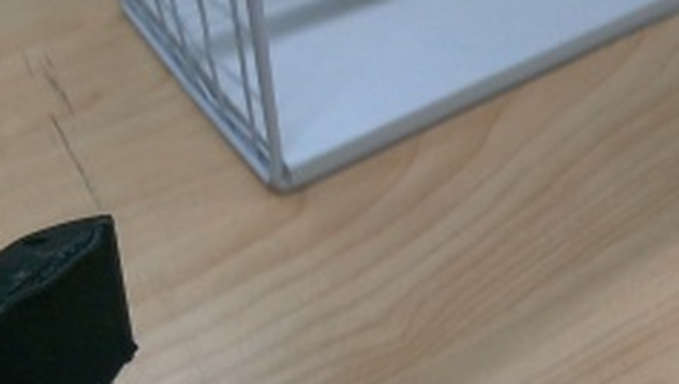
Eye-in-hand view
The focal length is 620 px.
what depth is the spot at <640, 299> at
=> Its depth is about 19.9cm.
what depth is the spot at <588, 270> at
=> Its depth is about 20.8cm.
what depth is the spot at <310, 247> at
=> Its depth is about 21.9cm.
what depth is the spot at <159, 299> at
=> Its depth is about 20.5cm.
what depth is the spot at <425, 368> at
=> Its depth is about 18.5cm.
